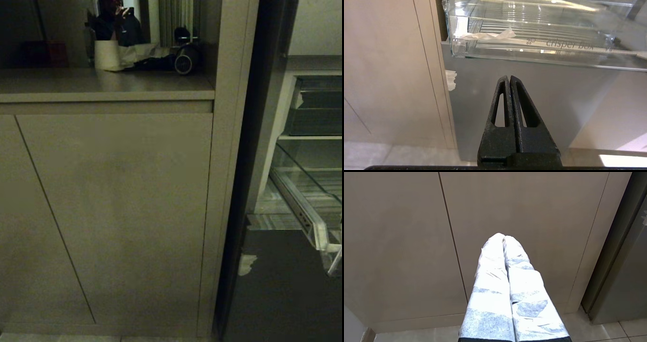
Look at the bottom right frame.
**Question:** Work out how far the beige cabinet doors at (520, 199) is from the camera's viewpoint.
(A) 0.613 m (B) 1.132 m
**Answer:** A

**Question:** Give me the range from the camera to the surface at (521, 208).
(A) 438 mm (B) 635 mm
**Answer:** B

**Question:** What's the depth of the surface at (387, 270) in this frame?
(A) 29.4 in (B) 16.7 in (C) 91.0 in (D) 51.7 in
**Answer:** A

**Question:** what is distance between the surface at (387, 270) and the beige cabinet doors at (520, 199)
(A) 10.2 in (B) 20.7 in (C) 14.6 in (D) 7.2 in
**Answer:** B

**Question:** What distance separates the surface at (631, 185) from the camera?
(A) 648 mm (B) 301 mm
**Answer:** A

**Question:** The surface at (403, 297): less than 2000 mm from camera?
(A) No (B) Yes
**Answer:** B

